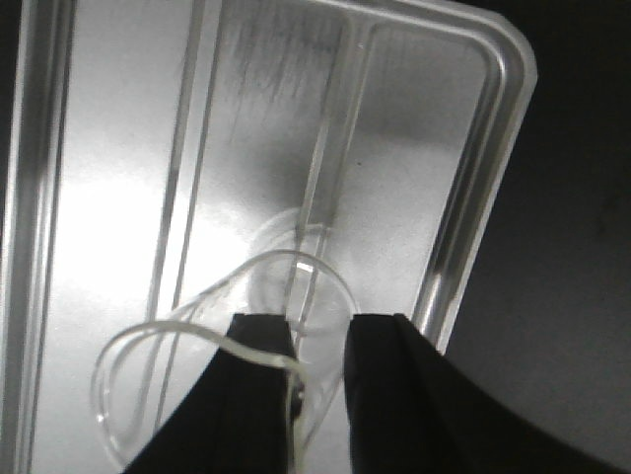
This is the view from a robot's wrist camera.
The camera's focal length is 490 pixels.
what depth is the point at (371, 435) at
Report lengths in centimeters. 8 centimeters.
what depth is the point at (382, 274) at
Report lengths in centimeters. 18 centimeters.
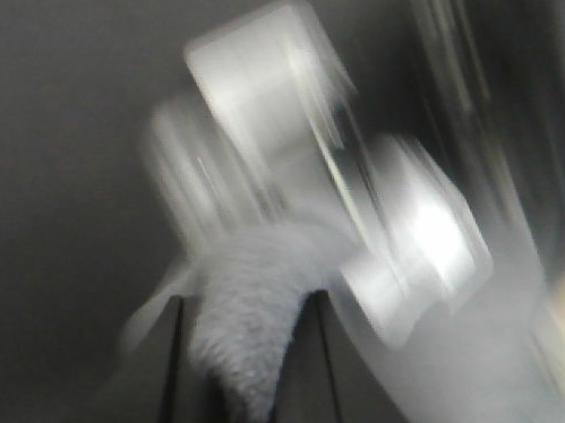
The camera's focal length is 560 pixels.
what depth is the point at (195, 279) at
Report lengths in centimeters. 11 centimeters.
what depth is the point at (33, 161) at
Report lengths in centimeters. 39 centimeters.
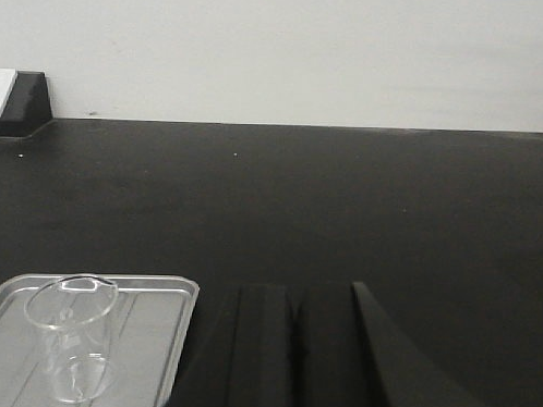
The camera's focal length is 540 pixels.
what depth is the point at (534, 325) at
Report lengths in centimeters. 40 centimeters.
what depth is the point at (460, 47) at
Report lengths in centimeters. 75 centimeters.
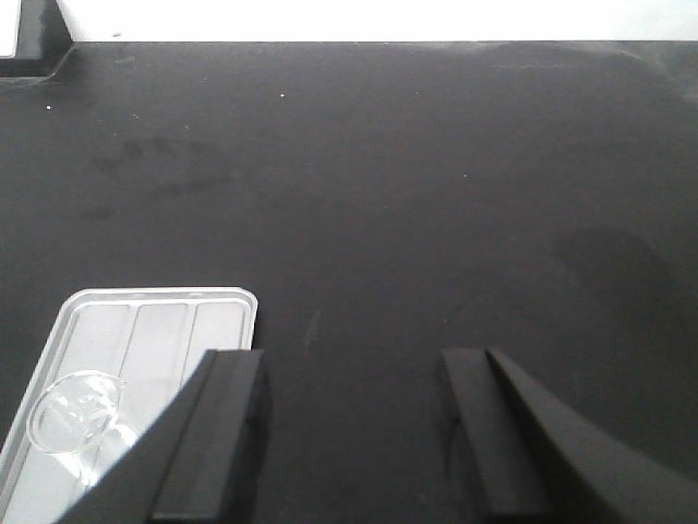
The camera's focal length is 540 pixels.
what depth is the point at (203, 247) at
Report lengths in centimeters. 47 centimeters.
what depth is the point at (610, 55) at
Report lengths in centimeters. 70 centimeters.
